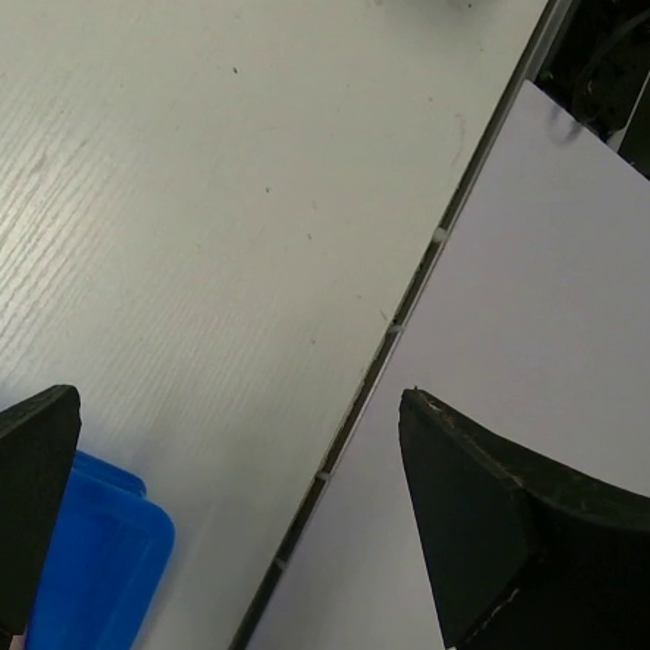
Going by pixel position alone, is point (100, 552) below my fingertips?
Yes.

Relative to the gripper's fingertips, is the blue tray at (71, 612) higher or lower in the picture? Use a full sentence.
In the picture, the blue tray at (71, 612) appears lower than the gripper's fingertips.

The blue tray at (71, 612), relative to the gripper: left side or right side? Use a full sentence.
In the photo, the blue tray at (71, 612) is found to the left of the gripper.

